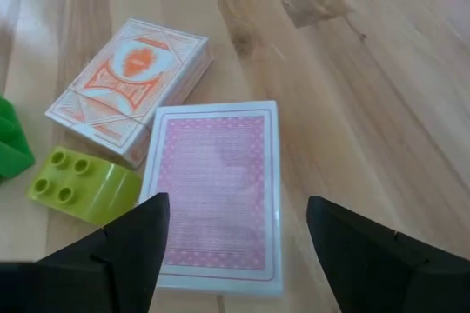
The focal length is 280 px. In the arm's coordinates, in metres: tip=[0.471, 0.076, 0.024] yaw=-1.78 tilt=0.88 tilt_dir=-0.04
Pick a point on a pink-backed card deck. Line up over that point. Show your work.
Pink-backed card deck: pixel (213, 161)
Where the gripper would land: (243, 215)
Gap right in the picture ~ -0.013 m
Gap up in the picture ~ 0.026 m
Picture right, in the arm's axes = (cos(yaw), sin(yaw)) = (cos(-1.78), sin(-1.78)) = (-0.208, -0.978)
Picture up, in the arm's axes = (-sin(yaw), cos(yaw)) = (0.978, -0.208)
Move = gap right * picture right + gap up * picture up = -0.013 * (-0.208, -0.978) + 0.026 * (0.978, -0.208) = (0.028, 0.007) m
New position = tip + move = (0.471, 0.076) + (0.028, 0.007) = (0.499, 0.083) m
Distance to move = sqrt(0.028**2 + 0.007**2) = 0.029 m
Lined up before the move (within 0.02 m)? 0.029 >= 0.02, so no
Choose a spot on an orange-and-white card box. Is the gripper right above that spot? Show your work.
Orange-and-white card box: pixel (141, 75)
Where the gripper would land: (243, 215)
Gap right in the picture ~ -0.057 m
Gap up in the picture ~ 0.088 m
Picture right, in the arm's axes = (cos(yaw), sin(yaw)) = (cos(-1.78), sin(-1.78)) = (-0.208, -0.978)
Picture up, in the arm's axes = (-sin(yaw), cos(yaw)) = (0.978, -0.208)
Move = gap right * picture right + gap up * picture up = -0.057 * (-0.208, -0.978) + 0.088 * (0.978, -0.208) = (0.098, 0.037) m
New position = tip + move = (0.471, 0.076) + (0.098, 0.037) = (0.569, 0.113) m
Distance to move = sqrt(0.098**2 + 0.037**2) = 0.105 m
Lined up (within 0.02 m)? 0.105 >= 0.02, so no
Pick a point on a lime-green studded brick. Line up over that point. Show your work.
Lime-green studded brick: pixel (83, 186)
Where the gripper would land: (243, 215)
Gap right in the picture ~ -0.079 m
Gap up in the picture ~ 0.019 m
Picture right, in the arm's axes = (cos(yaw), sin(yaw)) = (cos(-1.78), sin(-1.78)) = (-0.208, -0.978)
Picture up, in the arm's axes = (-sin(yaw), cos(yaw)) = (0.978, -0.208)
Move = gap right * picture right + gap up * picture up = -0.079 * (-0.208, -0.978) + 0.019 * (0.978, -0.208) = (0.035, 0.073) m
New position = tip + move = (0.471, 0.076) + (0.035, 0.073) = (0.506, 0.149) m
Distance to move = sqrt(0.035**2 + 0.073**2) = 0.081 m
Lined up before the move (within 0.02 m)? 0.081 >= 0.02, so no
